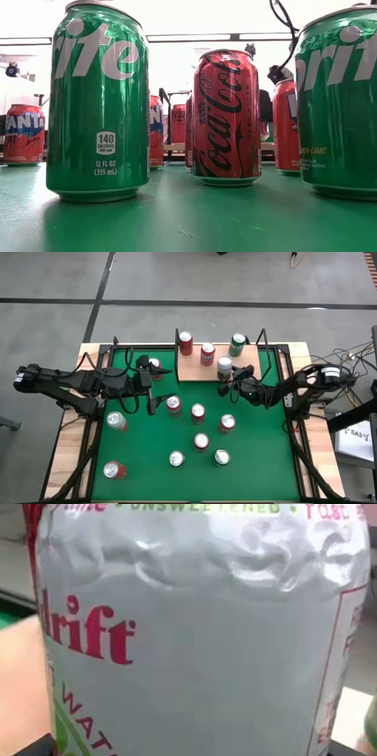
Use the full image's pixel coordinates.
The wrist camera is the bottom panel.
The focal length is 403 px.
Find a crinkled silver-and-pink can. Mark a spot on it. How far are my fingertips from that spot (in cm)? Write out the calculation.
Where the fingertips would meet: pixel (191, 755), depth ~ 10.9 cm
Crinkled silver-and-pink can: pixel (190, 677), depth ~ 6.1 cm
Forward = object depth - fingertip depth = 6.1 - 10.9 = -4.8 cm
Right of the fingertips ~ -0.5 cm
Down from the fingertips ~ -2.0 cm
Straight-line distance = sqrt(forward**2 + right**2 + down**2) = sqrt((-4.8)**2 + (-0.5)**2 + (-2.0)**2) = 5.2 cm
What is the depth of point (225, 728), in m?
0.064
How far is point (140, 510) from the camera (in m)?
0.056
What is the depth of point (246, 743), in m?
0.066
